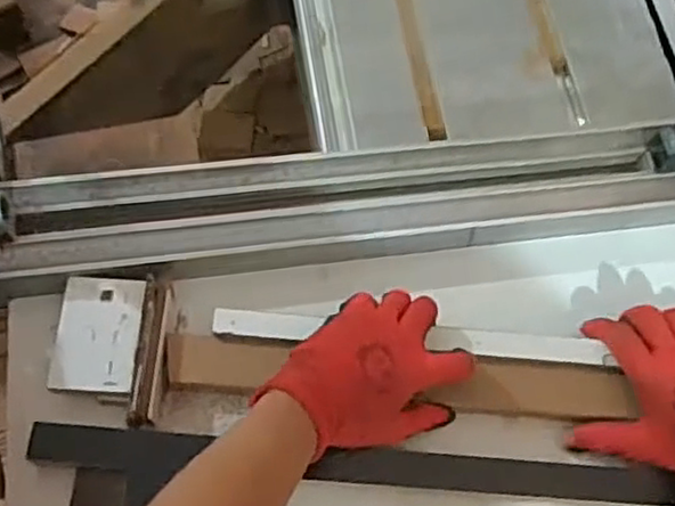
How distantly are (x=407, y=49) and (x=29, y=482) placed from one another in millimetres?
556

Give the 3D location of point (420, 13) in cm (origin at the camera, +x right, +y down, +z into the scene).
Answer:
(9.1, -26.3, 84.4)

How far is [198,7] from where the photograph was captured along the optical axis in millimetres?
1500

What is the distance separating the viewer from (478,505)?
1.998ft

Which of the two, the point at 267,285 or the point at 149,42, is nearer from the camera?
the point at 267,285

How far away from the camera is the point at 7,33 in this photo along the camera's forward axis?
1.727m

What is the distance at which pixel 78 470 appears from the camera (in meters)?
0.592

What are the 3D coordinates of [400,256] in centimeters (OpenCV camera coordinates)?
(5.8, 0.4, 69.9)

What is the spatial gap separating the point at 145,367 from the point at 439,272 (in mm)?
272

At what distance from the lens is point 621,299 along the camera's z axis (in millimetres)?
695

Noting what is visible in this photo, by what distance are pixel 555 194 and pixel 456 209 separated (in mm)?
95

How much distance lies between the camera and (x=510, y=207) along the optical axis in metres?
0.697

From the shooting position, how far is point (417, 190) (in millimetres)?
692

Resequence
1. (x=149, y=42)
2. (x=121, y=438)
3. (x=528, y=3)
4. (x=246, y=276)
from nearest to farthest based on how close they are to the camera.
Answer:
1. (x=121, y=438)
2. (x=246, y=276)
3. (x=528, y=3)
4. (x=149, y=42)

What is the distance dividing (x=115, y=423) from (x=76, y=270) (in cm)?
13.3

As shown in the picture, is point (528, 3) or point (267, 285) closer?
point (267, 285)

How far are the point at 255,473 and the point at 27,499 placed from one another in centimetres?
24.4

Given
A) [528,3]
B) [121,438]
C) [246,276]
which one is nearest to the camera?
[121,438]

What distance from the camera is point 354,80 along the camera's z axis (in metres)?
0.805

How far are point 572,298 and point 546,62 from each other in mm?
287

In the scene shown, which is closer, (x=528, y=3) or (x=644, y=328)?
(x=644, y=328)

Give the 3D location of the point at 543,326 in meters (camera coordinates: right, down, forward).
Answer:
(0.185, 0.066, 0.688)

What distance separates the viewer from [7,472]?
1.958 ft
